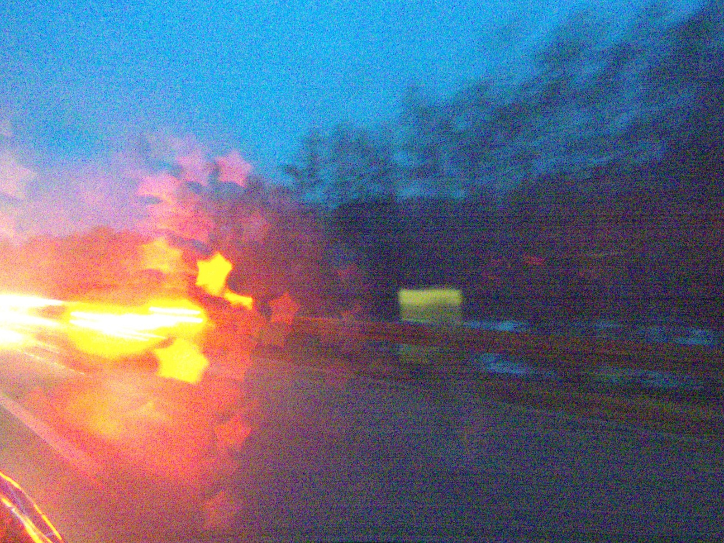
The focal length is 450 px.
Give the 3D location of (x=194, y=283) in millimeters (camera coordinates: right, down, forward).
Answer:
(-18037, 1281, 49104)

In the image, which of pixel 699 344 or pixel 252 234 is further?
pixel 252 234

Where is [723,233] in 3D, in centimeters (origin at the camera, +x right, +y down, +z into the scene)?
(1448, -146, 1776)

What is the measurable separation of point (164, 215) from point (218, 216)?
5350 mm

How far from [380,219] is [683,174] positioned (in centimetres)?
2383

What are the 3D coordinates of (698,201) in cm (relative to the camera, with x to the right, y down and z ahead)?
(1618, -330, 2134)

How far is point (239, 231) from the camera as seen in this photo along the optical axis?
40208 millimetres

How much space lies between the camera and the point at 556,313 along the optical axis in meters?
24.9

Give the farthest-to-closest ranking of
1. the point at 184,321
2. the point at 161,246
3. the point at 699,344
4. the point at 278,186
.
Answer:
the point at 161,246 → the point at 278,186 → the point at 184,321 → the point at 699,344

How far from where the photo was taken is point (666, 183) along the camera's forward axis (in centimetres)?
2258

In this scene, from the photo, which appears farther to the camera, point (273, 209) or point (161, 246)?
point (161, 246)

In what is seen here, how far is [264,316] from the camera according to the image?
29.9 feet

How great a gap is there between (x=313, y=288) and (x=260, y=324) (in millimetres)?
32067

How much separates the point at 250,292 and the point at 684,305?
107ft

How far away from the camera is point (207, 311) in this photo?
6946 mm

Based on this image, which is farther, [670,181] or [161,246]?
[161,246]

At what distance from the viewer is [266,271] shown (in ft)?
152

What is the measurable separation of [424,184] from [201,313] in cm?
2958

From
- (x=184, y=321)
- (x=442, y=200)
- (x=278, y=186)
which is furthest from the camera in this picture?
(x=278, y=186)

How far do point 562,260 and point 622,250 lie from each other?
7762mm

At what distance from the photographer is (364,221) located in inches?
1572

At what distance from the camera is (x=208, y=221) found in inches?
2129

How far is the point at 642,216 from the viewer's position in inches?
790
